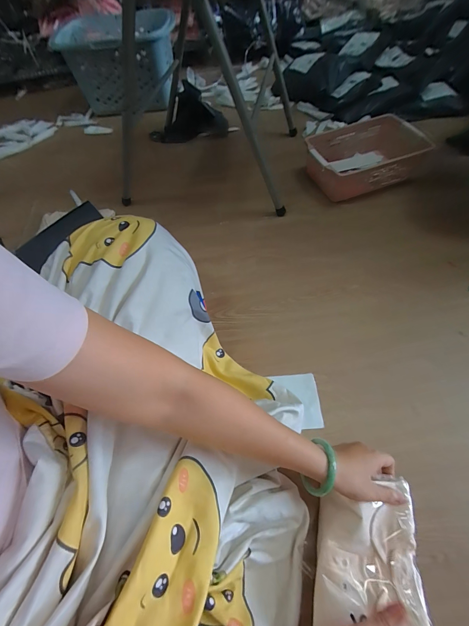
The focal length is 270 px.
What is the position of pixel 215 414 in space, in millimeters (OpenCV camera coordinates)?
(-21, 111, 293)

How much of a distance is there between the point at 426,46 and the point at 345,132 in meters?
0.626

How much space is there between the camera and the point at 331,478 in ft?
1.088

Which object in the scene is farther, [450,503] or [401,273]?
[401,273]

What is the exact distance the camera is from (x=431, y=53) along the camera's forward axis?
3.232 ft

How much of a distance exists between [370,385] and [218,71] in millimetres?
1535

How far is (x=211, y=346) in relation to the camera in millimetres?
523

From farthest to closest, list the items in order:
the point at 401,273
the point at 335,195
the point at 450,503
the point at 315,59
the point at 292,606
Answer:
the point at 315,59 → the point at 335,195 → the point at 401,273 → the point at 450,503 → the point at 292,606

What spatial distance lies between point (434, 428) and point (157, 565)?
478 mm

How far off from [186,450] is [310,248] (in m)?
0.548

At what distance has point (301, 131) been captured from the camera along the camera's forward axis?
3.114 ft

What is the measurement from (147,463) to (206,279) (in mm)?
418

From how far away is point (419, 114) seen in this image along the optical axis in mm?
952

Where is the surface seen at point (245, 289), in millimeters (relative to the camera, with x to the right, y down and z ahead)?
(27, -58, 648)

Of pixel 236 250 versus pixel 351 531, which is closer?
pixel 351 531

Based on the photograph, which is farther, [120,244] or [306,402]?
[306,402]

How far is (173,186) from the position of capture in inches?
35.02

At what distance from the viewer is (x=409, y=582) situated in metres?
0.339

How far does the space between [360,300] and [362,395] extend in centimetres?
21.3

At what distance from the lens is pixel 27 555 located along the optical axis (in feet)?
0.858

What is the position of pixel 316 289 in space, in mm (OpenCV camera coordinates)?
(192, -54, 632)

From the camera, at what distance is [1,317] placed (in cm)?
16.2

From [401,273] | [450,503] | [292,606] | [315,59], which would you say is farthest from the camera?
[315,59]
